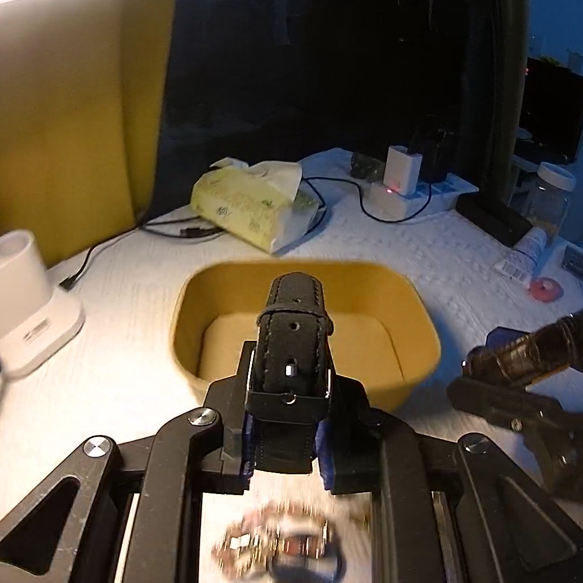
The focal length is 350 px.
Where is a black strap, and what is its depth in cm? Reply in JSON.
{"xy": [293, 362], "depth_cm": 7.6}
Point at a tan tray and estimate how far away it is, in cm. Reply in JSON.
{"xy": [383, 342], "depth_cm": 26.3}
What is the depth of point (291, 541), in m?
0.14
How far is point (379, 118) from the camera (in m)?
0.83
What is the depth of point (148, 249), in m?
0.36
